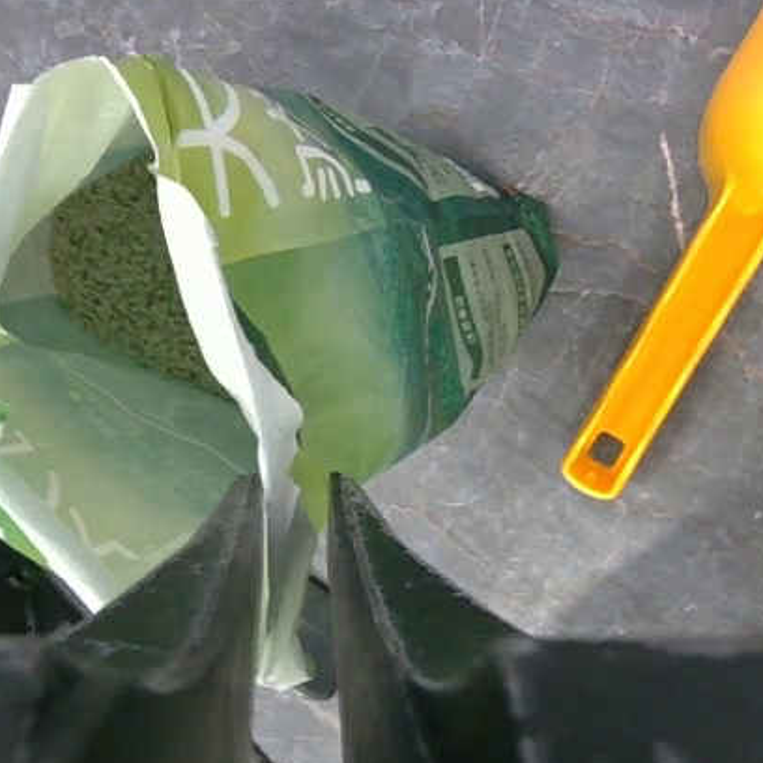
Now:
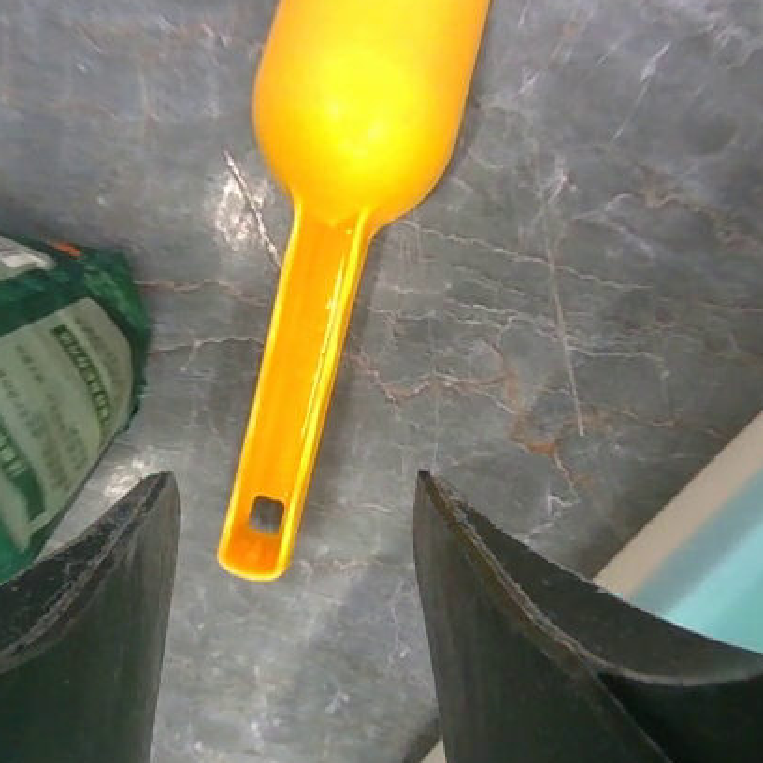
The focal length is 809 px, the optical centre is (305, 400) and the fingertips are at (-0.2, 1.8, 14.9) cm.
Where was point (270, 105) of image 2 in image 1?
[728, 100]
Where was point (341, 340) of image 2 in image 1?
[725, 317]
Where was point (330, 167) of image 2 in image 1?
out of view
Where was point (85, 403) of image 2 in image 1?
[514, 307]
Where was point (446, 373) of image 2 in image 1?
out of view
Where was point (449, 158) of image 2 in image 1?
out of view
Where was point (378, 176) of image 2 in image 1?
out of view
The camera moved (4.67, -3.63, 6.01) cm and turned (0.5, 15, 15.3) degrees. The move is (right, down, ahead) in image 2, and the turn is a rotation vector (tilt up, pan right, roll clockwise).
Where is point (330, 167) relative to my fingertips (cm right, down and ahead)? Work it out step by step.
In image 1: out of view, so can't triangulate
Depth ~ 21.9 cm
Right of the camera = (x - centre x) * depth / focal length = (330 - 305) * 21.9 / 809 = 0.7 cm
Down from the camera = (y - centre y) * depth / focal length = (167 - 400) * 21.9 / 809 = -6.3 cm
From the fingertips = (right, down, depth) - fingertips = (0.7, -6.3, 21.9) - (-0.2, 1.8, 14.9) = (0.9, -8.1, 7.0) cm
Between the fingers? no
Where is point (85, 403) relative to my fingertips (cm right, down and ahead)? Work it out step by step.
In image 1: (514, 307)
Lens distortion: small
Corrected for the turn = (514, 307) rotated by (-0.5, -15, -15.3) degrees = (270, 294)
Disparity in x = 270 - 85 = 185 px
Pixels from centre = 270 - 305 = -35 px
Depth = (focal length * move right - pixels from centre * move ahead) / disparity = (809 * 4.67 - (-35) * 6.01) / 185 = (3778.03 - (-210.35)) / 185 = 3988.38 / 185 = 21.6 cm
Right of the camera = (x - centre x) * depth / focal length = (85 - 305) * 21.6 / 809 = -5.9 cm
Down from the camera = (y - centre y) * depth / focal length = (403 - 400) * 21.6 / 809 = 0.1 cm
From the fingertips = (right, down, depth) - fingertips = (-5.9, 0.1, 21.6) - (-0.2, 1.8, 14.9) = (-5.7, -1.7, 6.7) cm
Between the fingers? no
